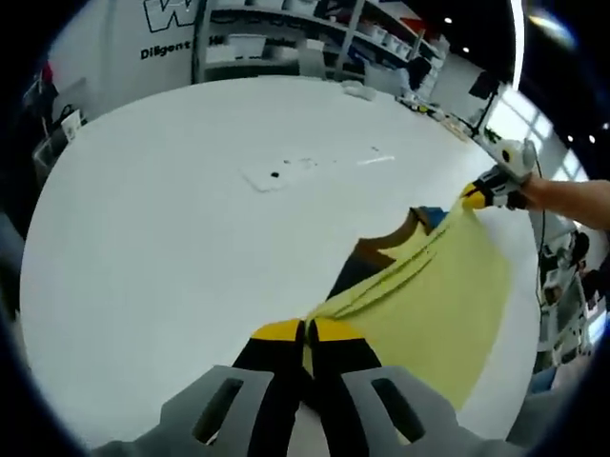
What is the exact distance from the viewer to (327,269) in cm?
17.8

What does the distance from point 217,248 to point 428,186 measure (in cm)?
35.9

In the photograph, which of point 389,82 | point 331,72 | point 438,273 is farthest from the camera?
point 331,72

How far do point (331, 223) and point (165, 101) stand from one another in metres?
0.556

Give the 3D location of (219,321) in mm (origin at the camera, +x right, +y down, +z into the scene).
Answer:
(-66, 70, 129)

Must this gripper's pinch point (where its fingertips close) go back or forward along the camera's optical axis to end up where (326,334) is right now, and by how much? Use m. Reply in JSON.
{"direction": "back", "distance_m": 0.035}

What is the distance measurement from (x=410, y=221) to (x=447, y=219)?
0.270 feet

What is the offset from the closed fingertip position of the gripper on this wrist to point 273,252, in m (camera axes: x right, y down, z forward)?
(-0.029, -0.028, 0.052)

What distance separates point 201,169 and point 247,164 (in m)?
0.061

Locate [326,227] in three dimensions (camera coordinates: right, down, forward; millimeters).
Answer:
(18, 0, 208)

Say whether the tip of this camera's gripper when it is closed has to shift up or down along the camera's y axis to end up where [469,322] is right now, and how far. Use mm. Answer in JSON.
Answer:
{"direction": "down", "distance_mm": 56}

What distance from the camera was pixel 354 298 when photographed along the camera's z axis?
14.5 cm

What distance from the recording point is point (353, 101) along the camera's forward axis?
23.32 inches

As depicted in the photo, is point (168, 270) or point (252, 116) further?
point (252, 116)

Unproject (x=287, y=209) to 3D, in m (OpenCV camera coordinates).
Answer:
(-0.022, -0.018, 0.211)

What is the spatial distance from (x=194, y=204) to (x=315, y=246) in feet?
0.436

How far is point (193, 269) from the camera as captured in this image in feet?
0.484

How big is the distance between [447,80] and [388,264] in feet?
17.883

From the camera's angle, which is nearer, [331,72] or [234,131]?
[234,131]

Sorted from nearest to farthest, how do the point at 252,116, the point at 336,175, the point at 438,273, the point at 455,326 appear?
the point at 455,326, the point at 438,273, the point at 336,175, the point at 252,116

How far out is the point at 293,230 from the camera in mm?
196

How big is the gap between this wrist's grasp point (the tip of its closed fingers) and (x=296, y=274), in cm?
4.6

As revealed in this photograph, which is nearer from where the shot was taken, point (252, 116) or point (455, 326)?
point (455, 326)

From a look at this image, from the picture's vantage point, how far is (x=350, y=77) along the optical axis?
1.970 metres

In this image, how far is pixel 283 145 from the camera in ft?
0.955

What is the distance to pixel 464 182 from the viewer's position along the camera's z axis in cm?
41.7

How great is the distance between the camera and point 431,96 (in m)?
3.430
